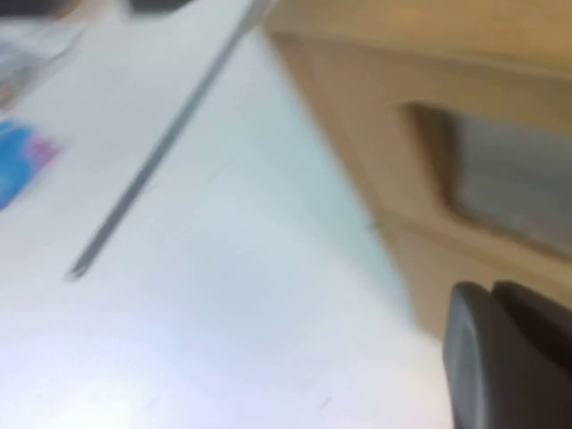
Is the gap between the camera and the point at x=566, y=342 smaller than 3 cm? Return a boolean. false
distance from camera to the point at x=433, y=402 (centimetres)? roughly 29.5 cm
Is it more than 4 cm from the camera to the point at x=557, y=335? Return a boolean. true
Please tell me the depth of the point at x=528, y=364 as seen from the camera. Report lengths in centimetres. roughly 6.2 cm
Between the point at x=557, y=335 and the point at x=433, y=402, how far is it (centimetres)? roughly 23.2 cm
